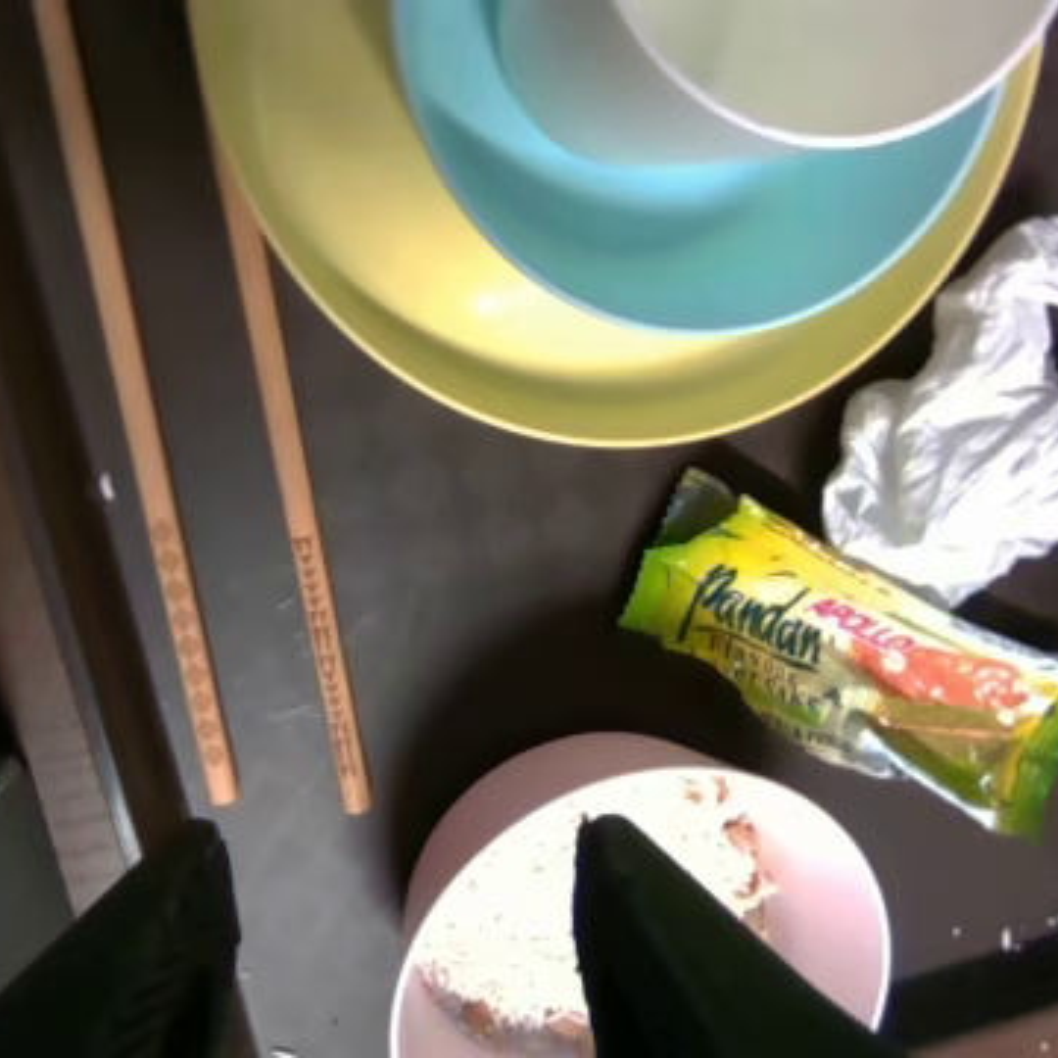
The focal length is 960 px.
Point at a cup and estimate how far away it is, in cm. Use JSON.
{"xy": [662, 83], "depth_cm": 13.5}
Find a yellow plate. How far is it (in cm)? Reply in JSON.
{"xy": [565, 377], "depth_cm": 22.4}
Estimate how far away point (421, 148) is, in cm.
20.5
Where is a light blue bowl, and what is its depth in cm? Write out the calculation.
Location: (721, 248)
Endpoints: (424, 135), (926, 229)
Size in pixels = √((926 - 424)² + (229 - 135)²) = 511 px
True size ≈ 10.0 cm
Distance = focal length · true size / size in pixels = 960 · 10.0 / 511 = 18.8 cm
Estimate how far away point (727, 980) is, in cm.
6.2
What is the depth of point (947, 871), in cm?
27.8
